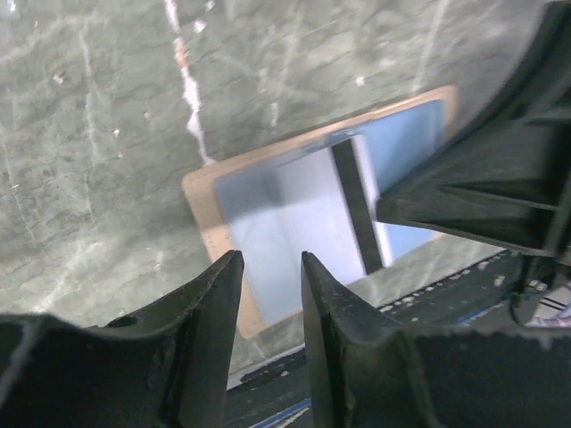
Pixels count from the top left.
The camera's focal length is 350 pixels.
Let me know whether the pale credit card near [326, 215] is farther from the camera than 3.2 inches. yep
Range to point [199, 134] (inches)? 6.0 inches
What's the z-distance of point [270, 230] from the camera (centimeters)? 18.7 centimeters
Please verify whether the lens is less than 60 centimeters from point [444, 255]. yep
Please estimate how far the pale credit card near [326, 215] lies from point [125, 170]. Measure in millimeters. 104 millimeters
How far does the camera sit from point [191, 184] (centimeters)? 15.9 centimeters
